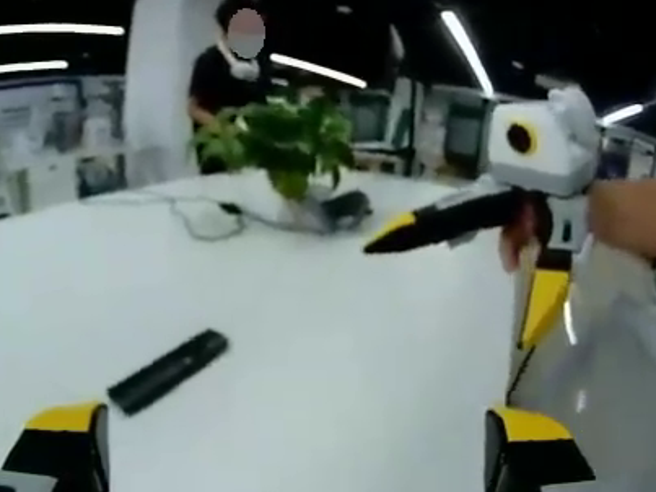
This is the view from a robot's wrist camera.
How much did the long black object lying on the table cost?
Can't tell from the photo
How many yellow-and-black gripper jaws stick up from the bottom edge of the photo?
Two jaws
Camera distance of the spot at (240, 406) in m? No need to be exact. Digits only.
0.30
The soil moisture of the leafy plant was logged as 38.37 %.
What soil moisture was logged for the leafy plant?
38.37 %
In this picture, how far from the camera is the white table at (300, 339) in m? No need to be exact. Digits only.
0.41
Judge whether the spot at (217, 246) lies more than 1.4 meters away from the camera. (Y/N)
N
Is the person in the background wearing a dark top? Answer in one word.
Yes
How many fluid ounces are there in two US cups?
Two US cups make 16 US fluid ounces.
